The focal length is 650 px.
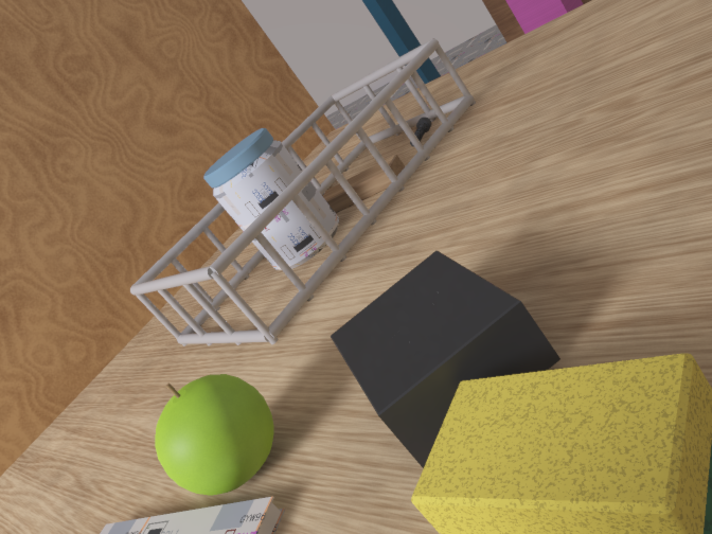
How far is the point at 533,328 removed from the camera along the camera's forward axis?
29.1 centimetres

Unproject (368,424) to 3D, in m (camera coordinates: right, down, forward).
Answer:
(0.006, 0.085, 0.351)

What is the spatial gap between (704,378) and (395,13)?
1.858m

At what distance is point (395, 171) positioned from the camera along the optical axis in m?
0.656

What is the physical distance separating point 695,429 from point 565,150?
11.79 inches

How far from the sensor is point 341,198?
682 millimetres

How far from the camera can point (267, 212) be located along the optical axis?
1.726 ft

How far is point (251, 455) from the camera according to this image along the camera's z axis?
1.169ft

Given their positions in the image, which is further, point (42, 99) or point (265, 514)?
point (42, 99)

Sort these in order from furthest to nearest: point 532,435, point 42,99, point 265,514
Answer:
1. point 42,99
2. point 265,514
3. point 532,435

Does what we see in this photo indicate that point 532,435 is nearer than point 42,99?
Yes

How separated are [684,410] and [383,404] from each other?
122mm

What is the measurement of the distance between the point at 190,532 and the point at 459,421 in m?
0.181

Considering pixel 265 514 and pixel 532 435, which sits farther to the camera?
pixel 265 514

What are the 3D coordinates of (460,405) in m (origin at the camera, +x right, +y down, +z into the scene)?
(0.043, 0.057, 0.270)

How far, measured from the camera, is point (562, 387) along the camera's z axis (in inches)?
9.55

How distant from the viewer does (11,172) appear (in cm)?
75.2

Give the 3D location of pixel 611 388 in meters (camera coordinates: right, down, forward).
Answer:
(0.088, 0.042, 0.228)

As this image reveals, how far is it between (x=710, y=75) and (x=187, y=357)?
0.488 m

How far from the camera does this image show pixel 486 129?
24.06 inches

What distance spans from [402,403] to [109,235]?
64.0 cm

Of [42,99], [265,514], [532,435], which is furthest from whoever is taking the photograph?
[42,99]

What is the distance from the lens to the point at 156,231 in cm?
86.1
